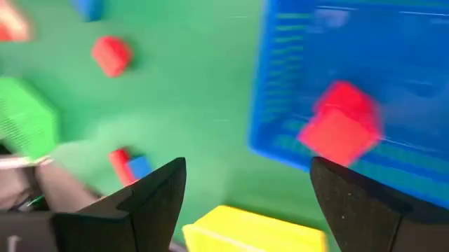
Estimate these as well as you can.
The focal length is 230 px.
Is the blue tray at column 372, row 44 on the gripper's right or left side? right
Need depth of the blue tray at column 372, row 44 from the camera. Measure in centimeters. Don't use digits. fifteen centimetres
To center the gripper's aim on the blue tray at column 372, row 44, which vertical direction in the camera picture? up
